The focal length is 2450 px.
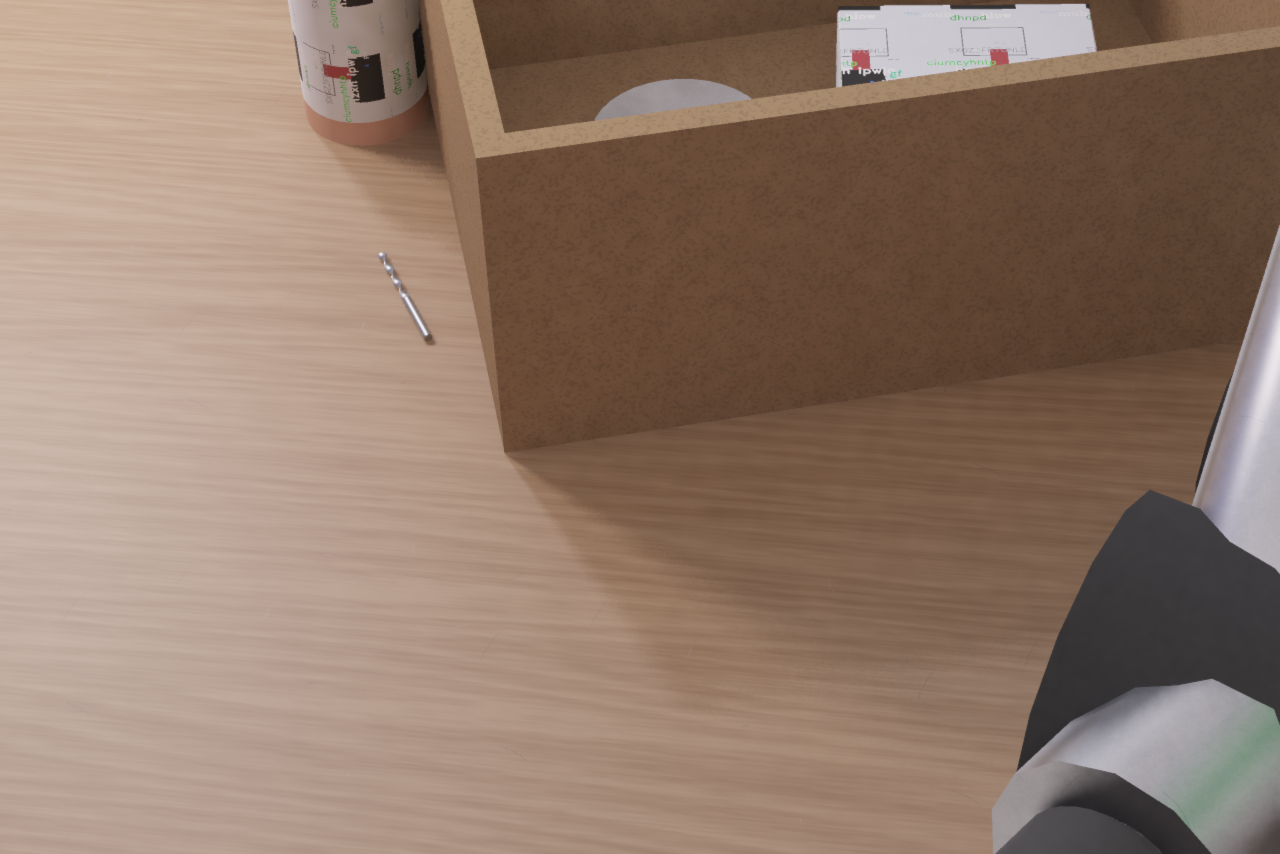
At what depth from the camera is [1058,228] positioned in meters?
1.08

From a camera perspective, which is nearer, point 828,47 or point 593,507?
point 593,507

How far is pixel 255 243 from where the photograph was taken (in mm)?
1226

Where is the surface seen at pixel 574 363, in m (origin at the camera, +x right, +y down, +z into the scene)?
(-0.029, -0.028, 1.084)

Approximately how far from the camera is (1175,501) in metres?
0.60

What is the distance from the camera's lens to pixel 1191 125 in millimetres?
1054

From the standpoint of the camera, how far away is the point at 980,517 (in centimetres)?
107.8

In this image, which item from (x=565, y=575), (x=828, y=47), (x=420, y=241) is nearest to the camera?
(x=565, y=575)

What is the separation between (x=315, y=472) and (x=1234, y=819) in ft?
2.11

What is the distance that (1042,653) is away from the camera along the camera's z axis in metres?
1.02

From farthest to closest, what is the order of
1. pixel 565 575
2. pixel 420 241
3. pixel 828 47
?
1. pixel 828 47
2. pixel 420 241
3. pixel 565 575

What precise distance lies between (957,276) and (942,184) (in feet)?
0.18

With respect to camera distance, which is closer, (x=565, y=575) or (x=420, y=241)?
(x=565, y=575)

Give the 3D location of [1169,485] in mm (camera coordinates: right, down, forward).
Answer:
(235, 26, 1089)

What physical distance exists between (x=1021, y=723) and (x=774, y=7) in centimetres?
48.4

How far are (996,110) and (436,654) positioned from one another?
0.33m

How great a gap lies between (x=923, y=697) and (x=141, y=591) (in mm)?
339

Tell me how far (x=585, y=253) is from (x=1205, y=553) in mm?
500

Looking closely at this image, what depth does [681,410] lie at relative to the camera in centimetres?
111.7

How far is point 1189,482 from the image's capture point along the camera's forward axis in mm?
1090

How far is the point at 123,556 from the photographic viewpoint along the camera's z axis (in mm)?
1077

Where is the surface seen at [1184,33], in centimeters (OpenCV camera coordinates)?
(28.1, -20.3, 126.7)

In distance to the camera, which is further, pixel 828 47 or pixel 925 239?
pixel 828 47
